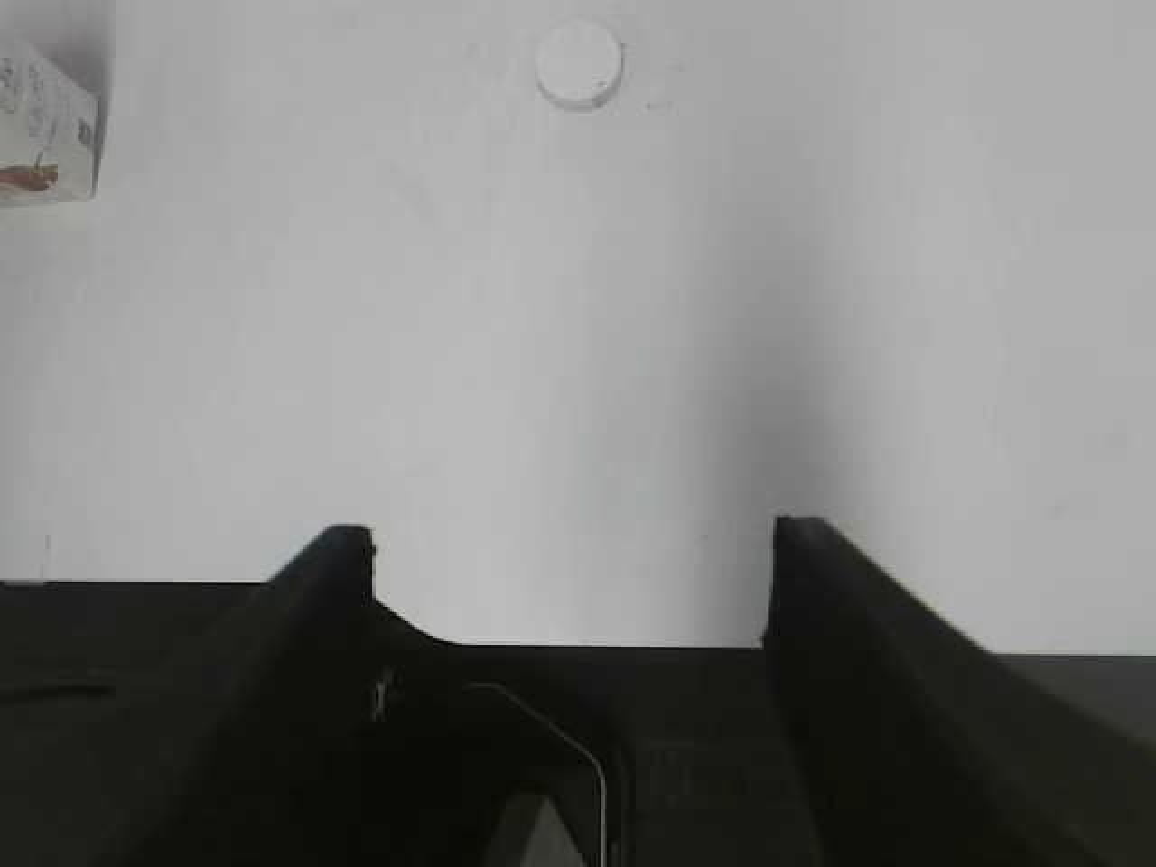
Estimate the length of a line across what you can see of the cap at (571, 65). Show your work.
Real size ≈ 4.0 cm
Opposite edges: (535, 65), (624, 65)
Apparent size = 624 − 535 = 89 px
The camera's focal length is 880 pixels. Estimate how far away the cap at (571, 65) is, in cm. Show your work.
Distance = focal length × real size / apparent size = 880 × 4.0 / 89 = 39.6 cm
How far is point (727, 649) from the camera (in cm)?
36.0
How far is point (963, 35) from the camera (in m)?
0.38
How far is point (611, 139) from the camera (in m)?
0.39
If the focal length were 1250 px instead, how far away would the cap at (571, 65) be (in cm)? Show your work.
Distance = focal length × real size / apparent size = 1250 × 4.0 / 89 = 56.2 cm
